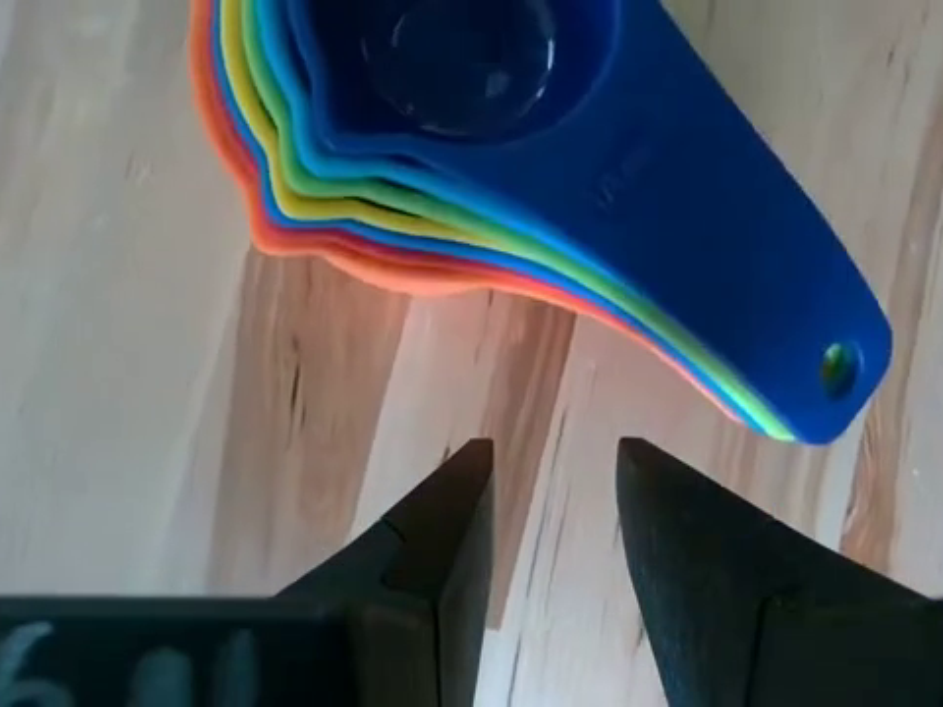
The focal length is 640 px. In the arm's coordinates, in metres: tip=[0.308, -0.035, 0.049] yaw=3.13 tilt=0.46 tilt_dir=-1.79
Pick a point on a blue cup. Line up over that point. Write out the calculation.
Blue cup: pixel (521, 118)
Spot straight below the gripper: (521, 454)
Error right in the picture ≈ -0.008 m
Error up in the picture ≈ 0.057 m
Picture right, in the arm's axes = (cos(yaw), sin(yaw)) = (cos(3.13), sin(3.13)) = (-1.000, 0.012)
Picture up, in the arm's axes = (-sin(yaw), cos(yaw)) = (-0.012, -1.000)
Move = error right * picture right + error up * picture up = -0.008 * (-1.000, 0.012) + 0.057 * (-0.012, -1.000) = (0.007, -0.057) m
Goal = tip + move = (0.308, -0.035) + (0.007, -0.057) = (0.315, -0.092) m
Length of the move = sqrt(0.007^2 + (-0.057)^2) = 0.057 m
Lined up already (within 0.02 m)? 0.057 >= 0.02, so no
